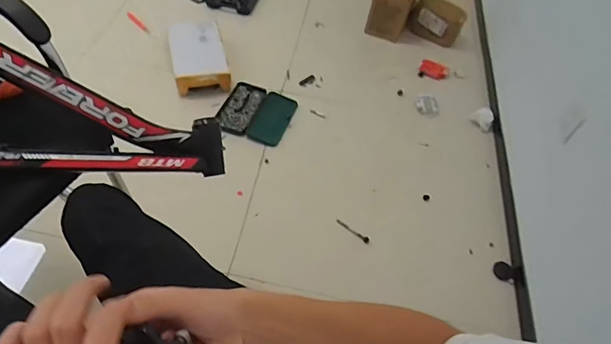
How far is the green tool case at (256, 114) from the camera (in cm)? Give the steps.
Endpoints: (223, 103), (288, 125)
Real size: about 24.4 cm
Apparent size = sqrt((288 - 223)^2 + (125 - 103)^2) = 69 px
Focal length: about 430 px
Distance = focal length * real size / apparent size = 430 * 24.4 / 69 = 152.1 cm
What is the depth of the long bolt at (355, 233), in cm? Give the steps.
Endpoints: (337, 219), (369, 242)
Real size: about 12.1 cm
Apparent size = sqrt((369 - 337)^2 + (242 - 219)^2) = 39 px
Distance = focal length * real size / apparent size = 430 * 12.1 / 39 = 133.4 cm
